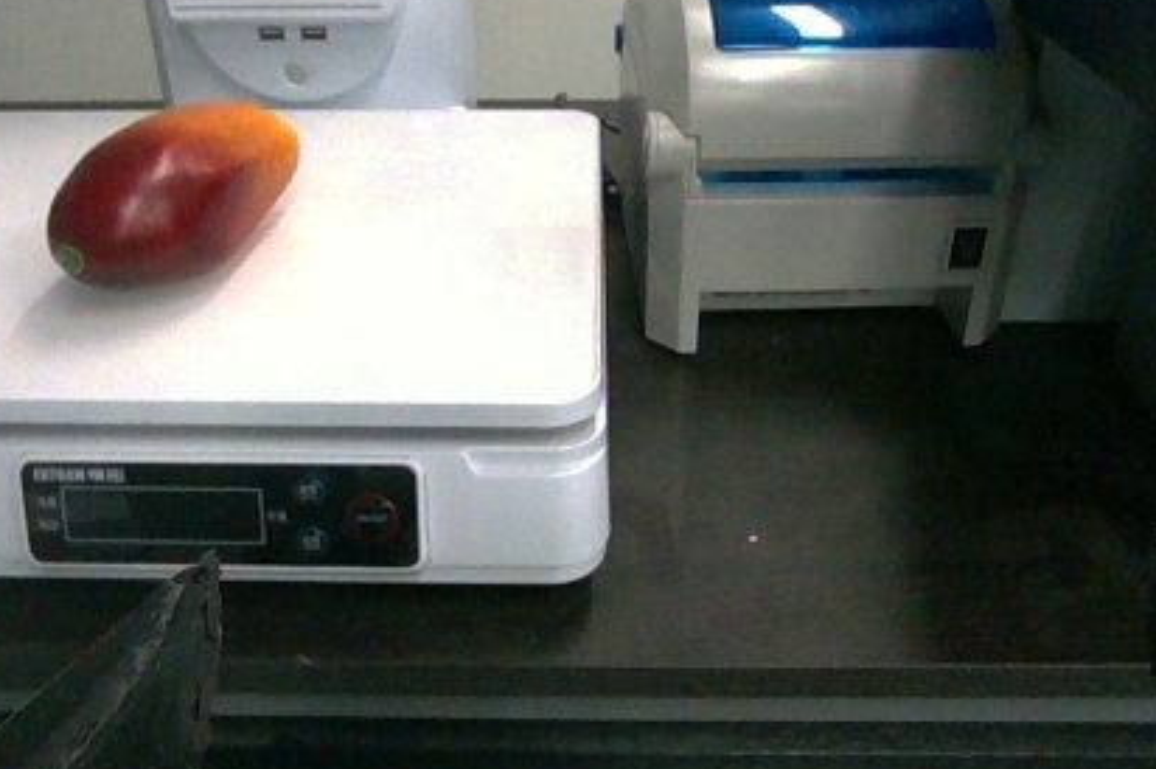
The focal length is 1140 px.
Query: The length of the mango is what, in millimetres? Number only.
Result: 94
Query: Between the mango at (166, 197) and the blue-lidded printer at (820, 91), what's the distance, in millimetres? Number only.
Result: 271
